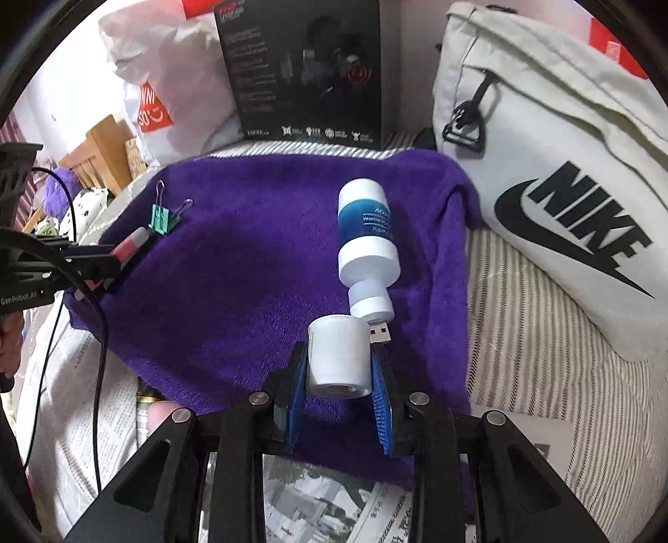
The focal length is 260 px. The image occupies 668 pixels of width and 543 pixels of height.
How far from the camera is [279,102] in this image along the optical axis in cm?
26.0

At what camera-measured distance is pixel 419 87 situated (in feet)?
0.814

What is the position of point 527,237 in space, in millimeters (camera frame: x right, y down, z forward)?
(139, -34, 151)

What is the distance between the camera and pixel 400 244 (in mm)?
178

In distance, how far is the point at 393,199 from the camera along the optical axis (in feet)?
0.640

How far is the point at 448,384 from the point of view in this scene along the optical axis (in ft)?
0.316

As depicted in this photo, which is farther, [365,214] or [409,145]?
[409,145]

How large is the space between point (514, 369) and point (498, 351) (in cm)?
1.7

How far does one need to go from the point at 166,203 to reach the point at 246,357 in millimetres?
228

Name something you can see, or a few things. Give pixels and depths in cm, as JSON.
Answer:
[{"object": "blue-and-white bottle", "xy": [368, 234], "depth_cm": 14.2}, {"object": "pen", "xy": [132, 242], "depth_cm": 15.6}, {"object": "USB plug", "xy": [381, 334], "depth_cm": 13.2}, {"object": "small white cylinder", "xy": [338, 355], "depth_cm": 10.1}]

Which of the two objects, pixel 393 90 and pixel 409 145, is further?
pixel 409 145

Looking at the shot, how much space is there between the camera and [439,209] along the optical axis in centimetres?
16.7

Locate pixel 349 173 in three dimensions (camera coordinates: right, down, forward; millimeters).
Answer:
(8, -92, 201)

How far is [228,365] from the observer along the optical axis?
138 mm

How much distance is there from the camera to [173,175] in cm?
24.4

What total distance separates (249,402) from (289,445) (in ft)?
0.063

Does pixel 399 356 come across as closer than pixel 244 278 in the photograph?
Yes

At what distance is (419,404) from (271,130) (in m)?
0.361
